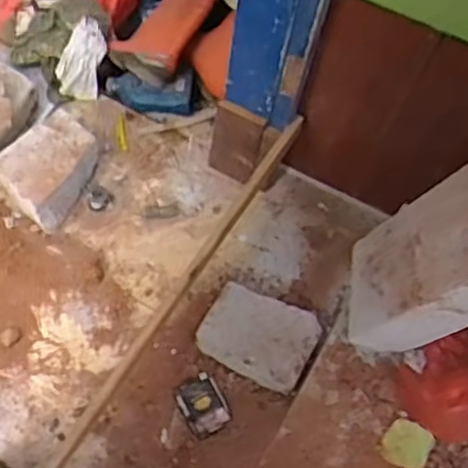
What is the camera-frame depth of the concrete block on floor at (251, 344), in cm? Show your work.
Edge pixels: (209, 309), (308, 361)
Real span across the view ≈ 21.2 cm
Apparent span = √((308 − 209)² + (361 − 309)²) = 112 px
Focal length ≈ 700 px
Distance = focal length × real span ÷ apparent span = 700 × 21.2 ÷ 112 = 132.5 cm
